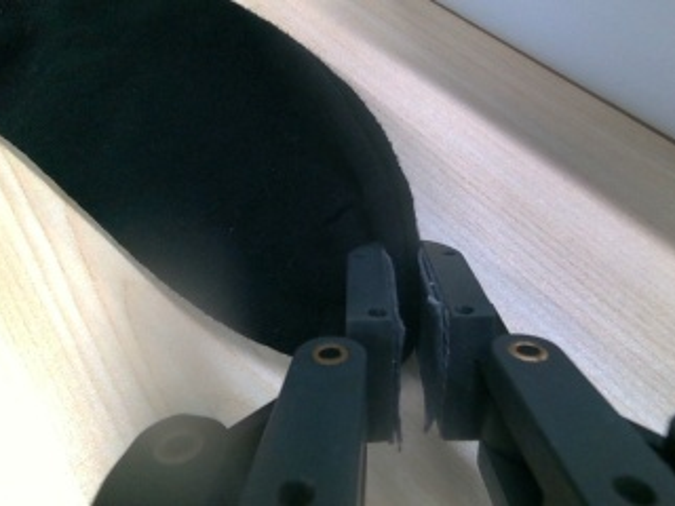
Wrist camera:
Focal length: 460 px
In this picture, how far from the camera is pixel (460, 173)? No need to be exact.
13 cm
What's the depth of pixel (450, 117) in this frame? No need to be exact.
14 cm
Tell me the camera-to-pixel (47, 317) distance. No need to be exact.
13 cm
